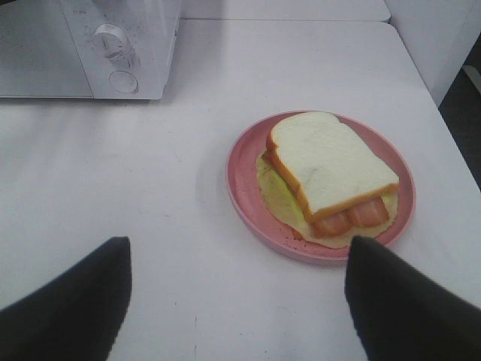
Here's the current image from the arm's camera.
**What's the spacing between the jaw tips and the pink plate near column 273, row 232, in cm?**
28.1

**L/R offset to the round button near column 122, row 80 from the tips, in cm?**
14.5 to the left

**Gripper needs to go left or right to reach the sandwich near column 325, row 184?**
right

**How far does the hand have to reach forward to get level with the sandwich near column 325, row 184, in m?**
0.248

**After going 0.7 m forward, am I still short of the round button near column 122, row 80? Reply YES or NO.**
NO.

